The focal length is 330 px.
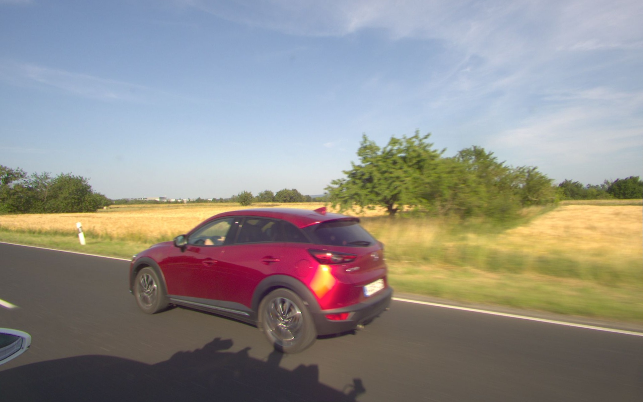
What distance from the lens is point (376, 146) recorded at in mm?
20191

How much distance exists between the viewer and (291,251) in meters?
3.52

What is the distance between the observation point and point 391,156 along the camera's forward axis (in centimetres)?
1943

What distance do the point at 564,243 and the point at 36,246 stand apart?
1989 cm

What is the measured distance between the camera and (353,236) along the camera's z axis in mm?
3339

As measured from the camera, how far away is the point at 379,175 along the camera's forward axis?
1864 centimetres

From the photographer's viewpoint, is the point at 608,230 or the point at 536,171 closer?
the point at 608,230

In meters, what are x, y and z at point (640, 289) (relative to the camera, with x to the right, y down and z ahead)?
(5.97, 1.49, 6.17)

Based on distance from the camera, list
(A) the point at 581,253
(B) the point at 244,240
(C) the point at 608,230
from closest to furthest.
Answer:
(B) the point at 244,240
(A) the point at 581,253
(C) the point at 608,230

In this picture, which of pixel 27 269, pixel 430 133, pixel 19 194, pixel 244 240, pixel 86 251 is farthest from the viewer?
pixel 19 194

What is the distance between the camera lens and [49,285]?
261 inches

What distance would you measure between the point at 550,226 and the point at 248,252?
645 inches

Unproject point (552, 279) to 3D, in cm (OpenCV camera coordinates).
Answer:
(511, 155, 729)

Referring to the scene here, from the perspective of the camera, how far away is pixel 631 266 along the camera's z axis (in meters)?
6.99

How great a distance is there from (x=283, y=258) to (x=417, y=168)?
16.6 metres

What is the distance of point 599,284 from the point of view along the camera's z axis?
7.04 m

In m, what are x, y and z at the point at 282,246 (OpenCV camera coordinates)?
(-0.45, 0.42, 3.70)

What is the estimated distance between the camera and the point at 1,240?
51.5ft

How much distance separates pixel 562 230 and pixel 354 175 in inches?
420

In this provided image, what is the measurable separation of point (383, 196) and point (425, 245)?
8781 mm

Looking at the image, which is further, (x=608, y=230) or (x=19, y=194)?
(x=19, y=194)

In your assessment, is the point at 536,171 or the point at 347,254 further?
the point at 536,171

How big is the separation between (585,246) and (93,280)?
14541 mm
